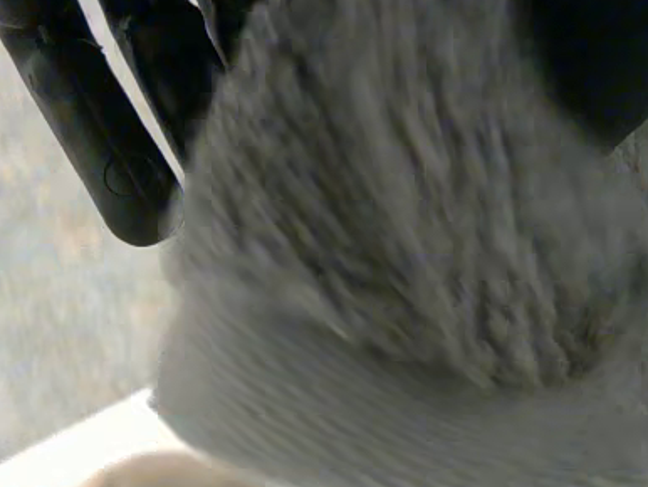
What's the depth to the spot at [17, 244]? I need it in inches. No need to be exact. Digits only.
21
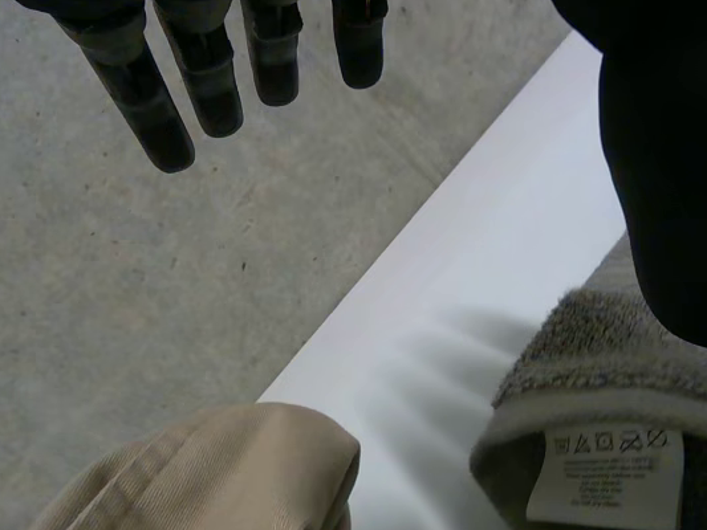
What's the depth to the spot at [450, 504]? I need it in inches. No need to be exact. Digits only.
9
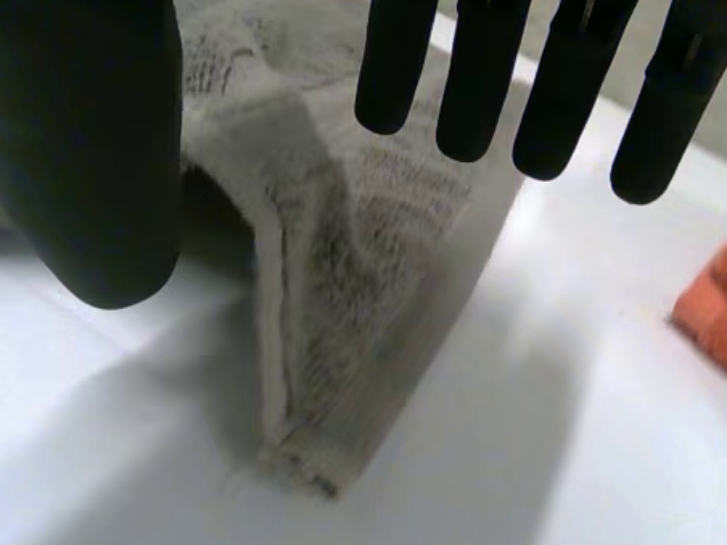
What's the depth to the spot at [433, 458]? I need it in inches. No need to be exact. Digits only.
6
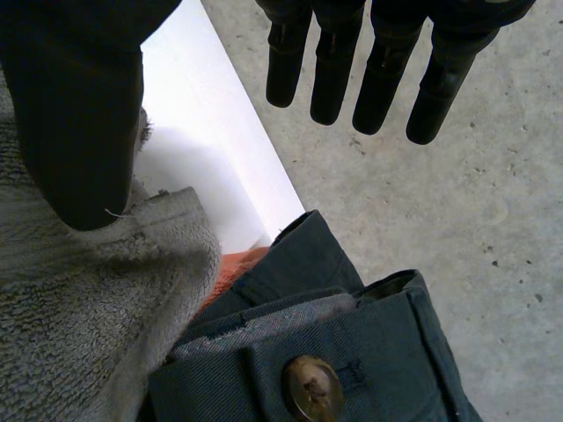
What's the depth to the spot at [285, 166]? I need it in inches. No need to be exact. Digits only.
21
